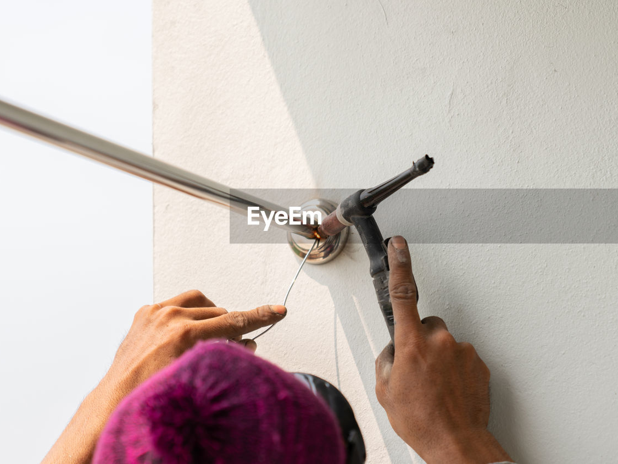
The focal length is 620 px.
The camera depth at the welding torch at (369, 228) is 486mm.
From where the picture was taken, the thin metal wire at (291, 285) is about 571mm away.
Of the point at (352, 10) and the point at (592, 130), the one nearer the lens is the point at (592, 130).
The range from the camera to the point at (205, 96) is 653mm.
The distance from the camera to the point at (277, 65) comes out to 609mm.
The direct distance between the thin metal wire at (291, 285) and the welding torch at (369, 228) works out to 121mm.
